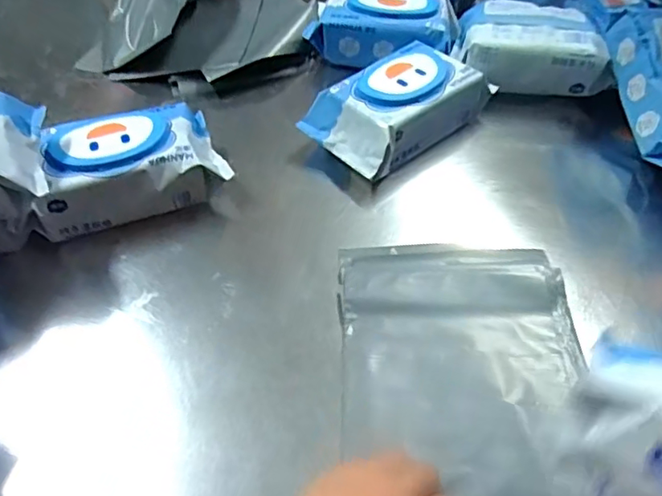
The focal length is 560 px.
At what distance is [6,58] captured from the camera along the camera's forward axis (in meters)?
0.73

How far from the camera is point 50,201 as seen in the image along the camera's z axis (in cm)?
50.0

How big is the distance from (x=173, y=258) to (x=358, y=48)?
1.156 ft

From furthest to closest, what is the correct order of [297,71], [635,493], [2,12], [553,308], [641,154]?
[2,12]
[297,71]
[641,154]
[553,308]
[635,493]

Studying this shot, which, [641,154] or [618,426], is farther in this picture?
[641,154]

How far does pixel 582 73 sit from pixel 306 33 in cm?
33.2

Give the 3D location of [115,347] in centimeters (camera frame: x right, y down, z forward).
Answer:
(-18.4, 8.5, 47.5)

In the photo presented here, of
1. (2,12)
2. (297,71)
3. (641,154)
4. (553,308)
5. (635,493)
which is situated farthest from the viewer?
(2,12)

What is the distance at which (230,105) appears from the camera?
2.220 ft

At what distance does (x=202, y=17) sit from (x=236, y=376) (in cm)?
54.5

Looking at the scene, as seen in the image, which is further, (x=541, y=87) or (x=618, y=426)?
(x=541, y=87)

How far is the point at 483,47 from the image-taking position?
2.076 feet

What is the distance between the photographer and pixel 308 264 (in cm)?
52.0

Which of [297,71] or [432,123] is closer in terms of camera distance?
[432,123]

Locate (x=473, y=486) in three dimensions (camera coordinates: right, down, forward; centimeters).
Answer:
(10.1, 16.9, 39.4)

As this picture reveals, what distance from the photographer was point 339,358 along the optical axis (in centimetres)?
45.9

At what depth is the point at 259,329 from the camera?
0.48 m

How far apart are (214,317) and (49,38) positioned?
1.668 feet

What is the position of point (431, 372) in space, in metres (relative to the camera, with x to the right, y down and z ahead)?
(0.081, 0.101, 0.451)

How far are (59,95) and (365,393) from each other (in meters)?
0.55

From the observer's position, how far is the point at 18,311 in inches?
20.11

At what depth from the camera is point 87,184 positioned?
0.51 m

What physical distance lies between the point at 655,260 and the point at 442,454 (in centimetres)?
47.3
